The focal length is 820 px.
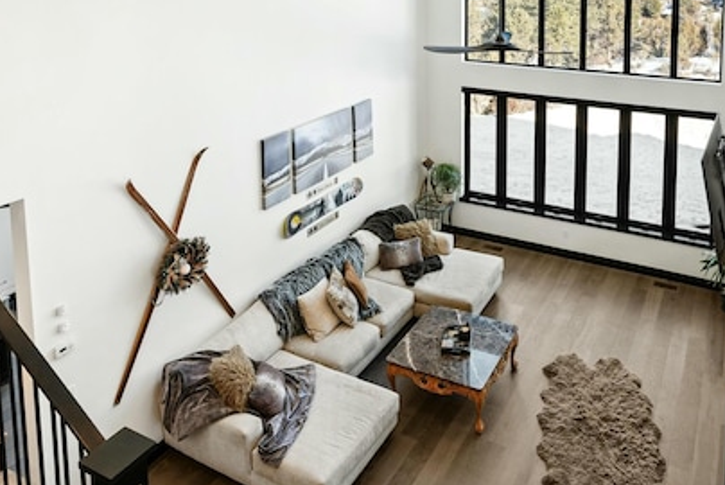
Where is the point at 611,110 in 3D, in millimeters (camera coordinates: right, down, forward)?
(2844, -1509, 9225)

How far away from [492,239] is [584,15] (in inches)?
117

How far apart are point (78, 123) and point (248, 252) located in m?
2.22

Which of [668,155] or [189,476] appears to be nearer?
[189,476]

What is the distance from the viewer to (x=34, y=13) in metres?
4.99

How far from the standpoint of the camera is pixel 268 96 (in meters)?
7.23

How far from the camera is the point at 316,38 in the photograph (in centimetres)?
784

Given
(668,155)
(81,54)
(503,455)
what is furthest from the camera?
(668,155)

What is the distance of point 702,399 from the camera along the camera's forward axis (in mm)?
6959

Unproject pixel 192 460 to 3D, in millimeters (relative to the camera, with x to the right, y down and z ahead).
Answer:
(-1316, 1695, 6411)

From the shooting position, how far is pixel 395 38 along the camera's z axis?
9383 mm

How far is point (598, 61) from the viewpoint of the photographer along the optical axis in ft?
30.0

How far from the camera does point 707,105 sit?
27.9ft

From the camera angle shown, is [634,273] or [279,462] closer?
[279,462]

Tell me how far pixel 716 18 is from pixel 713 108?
92 centimetres

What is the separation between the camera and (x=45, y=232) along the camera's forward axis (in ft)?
17.3

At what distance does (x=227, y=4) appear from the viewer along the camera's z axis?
21.7ft

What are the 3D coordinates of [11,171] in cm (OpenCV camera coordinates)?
(-210, -43, 498)

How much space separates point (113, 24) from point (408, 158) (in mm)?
5131

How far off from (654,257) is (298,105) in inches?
179

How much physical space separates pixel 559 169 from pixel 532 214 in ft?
2.12

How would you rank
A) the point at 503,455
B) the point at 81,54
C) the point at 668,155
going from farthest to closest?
the point at 668,155 → the point at 503,455 → the point at 81,54

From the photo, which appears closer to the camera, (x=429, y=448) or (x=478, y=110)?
(x=429, y=448)
